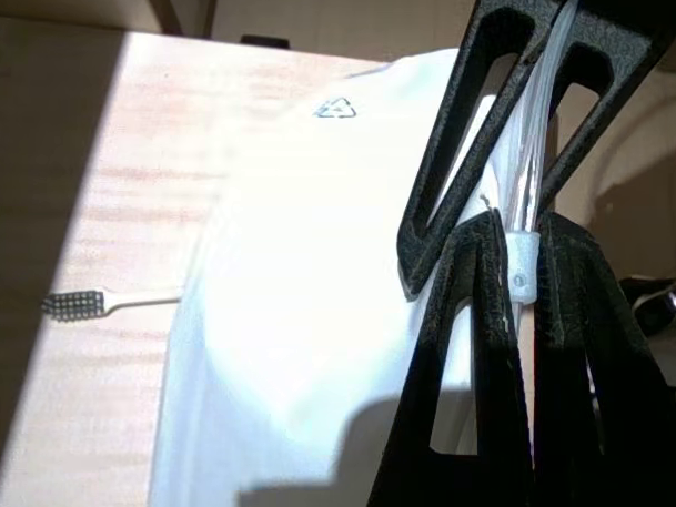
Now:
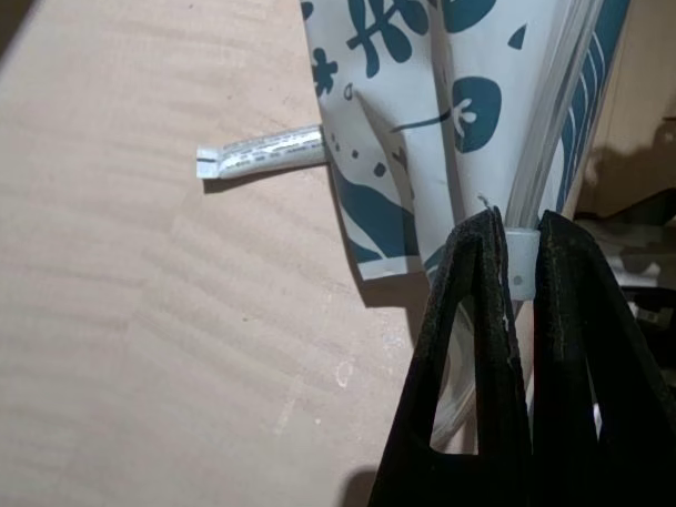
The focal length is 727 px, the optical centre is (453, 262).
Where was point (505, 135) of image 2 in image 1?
out of view
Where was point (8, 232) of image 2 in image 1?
out of view
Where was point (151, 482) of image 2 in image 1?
out of view
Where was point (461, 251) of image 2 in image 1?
on the gripper
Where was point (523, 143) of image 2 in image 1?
out of view
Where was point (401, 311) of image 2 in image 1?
out of view
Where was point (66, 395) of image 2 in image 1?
out of view
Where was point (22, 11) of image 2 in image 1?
out of view
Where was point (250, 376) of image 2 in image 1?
out of view
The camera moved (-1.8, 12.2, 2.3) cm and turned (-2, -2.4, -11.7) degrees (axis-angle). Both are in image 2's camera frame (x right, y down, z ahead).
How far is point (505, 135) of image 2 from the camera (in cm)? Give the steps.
Match in image 1: out of view, so can't triangulate
Depth by eye ≈ 13.2 cm
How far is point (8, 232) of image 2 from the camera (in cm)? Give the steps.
Match in image 1: out of view, so can't triangulate
Depth by eye ≈ 23.0 cm
